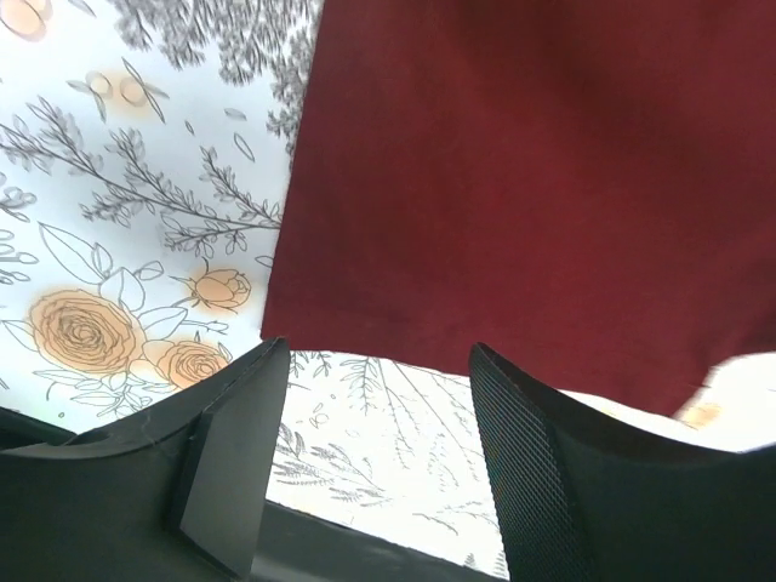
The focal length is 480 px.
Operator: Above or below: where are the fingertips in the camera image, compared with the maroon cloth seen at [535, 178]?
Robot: Below.
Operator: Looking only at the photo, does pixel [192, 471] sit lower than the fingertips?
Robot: Yes.
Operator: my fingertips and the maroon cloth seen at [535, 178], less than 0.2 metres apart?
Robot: Yes.
